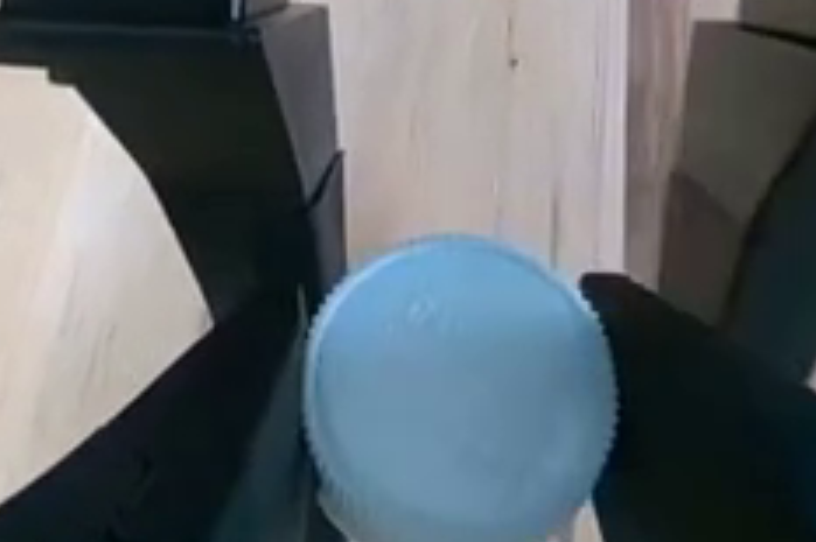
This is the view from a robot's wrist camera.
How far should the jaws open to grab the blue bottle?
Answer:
2.7cm
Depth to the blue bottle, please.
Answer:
8.8cm
